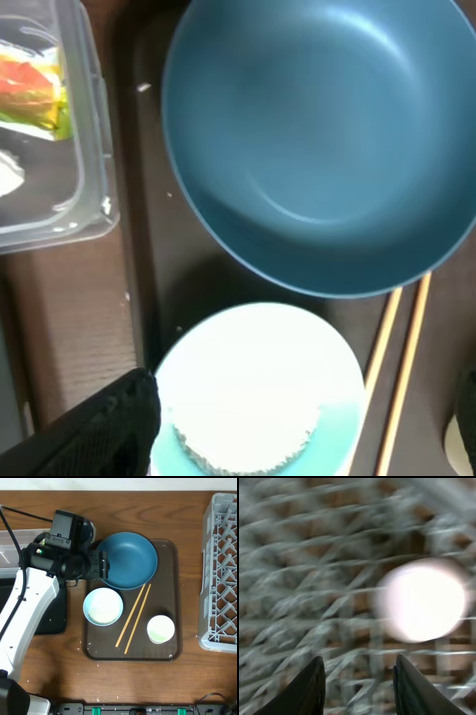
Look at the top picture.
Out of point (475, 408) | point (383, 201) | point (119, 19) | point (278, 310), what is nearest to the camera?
point (475, 408)

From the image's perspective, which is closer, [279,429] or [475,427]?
[475,427]

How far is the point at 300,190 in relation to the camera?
0.278 meters

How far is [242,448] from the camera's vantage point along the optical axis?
266mm

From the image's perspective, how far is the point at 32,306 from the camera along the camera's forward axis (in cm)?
26.0

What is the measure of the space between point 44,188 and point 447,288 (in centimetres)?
26.9

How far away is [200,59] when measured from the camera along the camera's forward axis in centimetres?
24.1

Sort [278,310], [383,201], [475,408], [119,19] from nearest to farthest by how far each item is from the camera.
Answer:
[475,408], [278,310], [119,19], [383,201]

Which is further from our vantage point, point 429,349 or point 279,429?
point 429,349

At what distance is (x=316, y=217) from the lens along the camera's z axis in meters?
0.280

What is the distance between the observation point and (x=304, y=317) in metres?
0.241

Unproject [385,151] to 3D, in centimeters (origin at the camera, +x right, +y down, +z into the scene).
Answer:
(10.2, -6.0, 28.5)

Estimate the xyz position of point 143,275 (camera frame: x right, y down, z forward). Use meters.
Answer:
(-0.055, 0.022, 0.266)

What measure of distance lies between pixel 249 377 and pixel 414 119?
7.98 inches

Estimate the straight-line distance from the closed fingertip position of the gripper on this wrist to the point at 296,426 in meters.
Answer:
0.197

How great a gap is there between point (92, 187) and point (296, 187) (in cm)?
12.1

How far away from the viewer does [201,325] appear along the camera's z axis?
0.229 m

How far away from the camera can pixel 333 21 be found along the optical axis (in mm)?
267

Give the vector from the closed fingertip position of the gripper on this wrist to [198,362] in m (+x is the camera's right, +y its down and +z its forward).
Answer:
(-0.036, 0.040, 0.168)

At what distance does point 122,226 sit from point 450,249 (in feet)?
0.637

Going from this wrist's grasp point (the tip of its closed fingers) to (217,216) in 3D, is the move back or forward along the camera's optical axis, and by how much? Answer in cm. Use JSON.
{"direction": "forward", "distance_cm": 14.8}

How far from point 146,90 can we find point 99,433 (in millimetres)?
223

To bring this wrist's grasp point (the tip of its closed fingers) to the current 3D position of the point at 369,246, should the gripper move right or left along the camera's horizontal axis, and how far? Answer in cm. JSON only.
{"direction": "right", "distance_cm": 7.1}

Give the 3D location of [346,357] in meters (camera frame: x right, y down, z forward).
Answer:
(0.063, 0.070, 0.244)

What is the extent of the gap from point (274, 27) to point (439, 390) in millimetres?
275

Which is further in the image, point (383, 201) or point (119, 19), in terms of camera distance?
point (383, 201)

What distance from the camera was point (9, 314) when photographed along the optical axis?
0.257 meters
